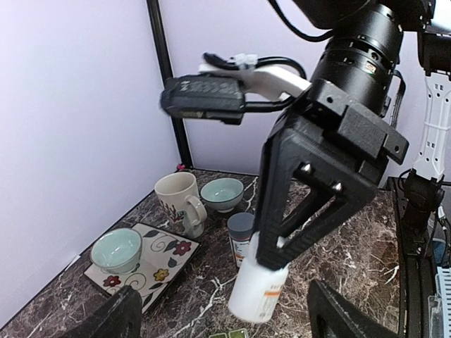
Q1. How far is the white bottle from the closed-fingertip point along each camera axis (x right, y down, z forward)? Report x, y, z in inches, measured from the fingertips.
A1. (0.8, 0.8, 1.8)

Q2. I'm trying to figure out where the mug is compared to the tips of the gripper fingers. Can you give me x, y, z in inches? The axes follow the camera: x right, y down, z forward.
A2. (-2.8, 1.0, 15.8)

